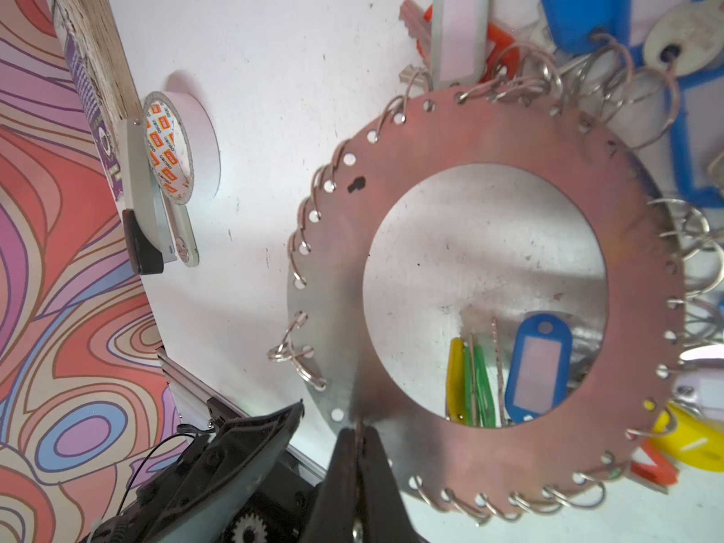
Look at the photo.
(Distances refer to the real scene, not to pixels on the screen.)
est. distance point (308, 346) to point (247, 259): 8.1in.
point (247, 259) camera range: 11.3in.
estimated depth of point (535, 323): 5.4in.
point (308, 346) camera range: 4.2in.
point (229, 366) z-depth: 15.3in.
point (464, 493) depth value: 3.9in.
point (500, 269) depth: 5.9in.
